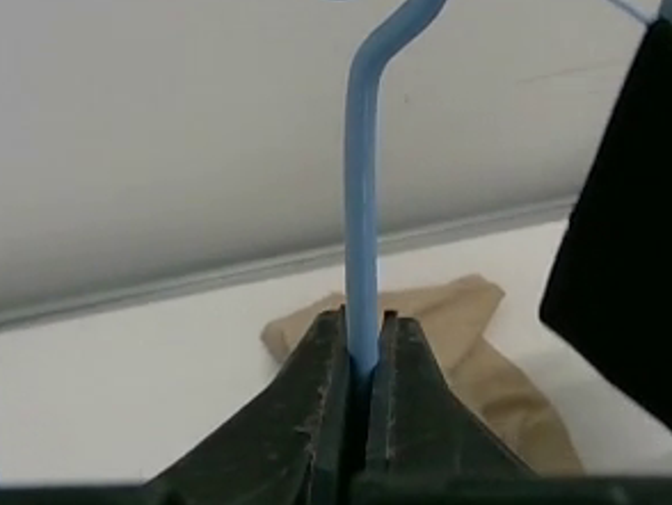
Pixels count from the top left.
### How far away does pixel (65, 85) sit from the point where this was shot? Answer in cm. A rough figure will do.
74 cm

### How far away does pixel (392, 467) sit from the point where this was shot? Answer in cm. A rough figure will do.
8 cm

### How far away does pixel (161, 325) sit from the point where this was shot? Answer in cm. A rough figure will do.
81 cm

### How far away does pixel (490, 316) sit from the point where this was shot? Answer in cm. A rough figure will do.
84 cm

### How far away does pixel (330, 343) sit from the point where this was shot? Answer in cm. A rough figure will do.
13 cm

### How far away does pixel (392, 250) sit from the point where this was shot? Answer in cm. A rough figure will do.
92 cm

